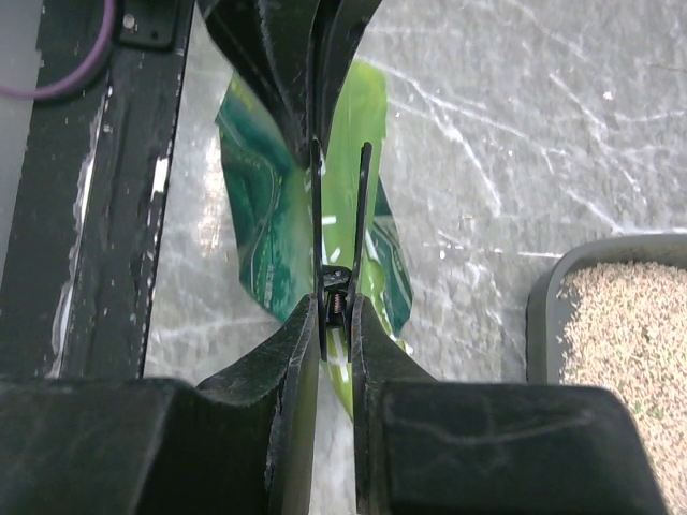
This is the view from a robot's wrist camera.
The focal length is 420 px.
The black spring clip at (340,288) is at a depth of 5.8 inches.
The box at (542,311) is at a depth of 13.9 inches.
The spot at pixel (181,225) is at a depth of 14.6 inches.
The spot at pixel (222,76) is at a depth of 15.6 inches.
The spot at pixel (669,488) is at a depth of 15.4 inches.
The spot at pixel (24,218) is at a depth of 13.8 inches.
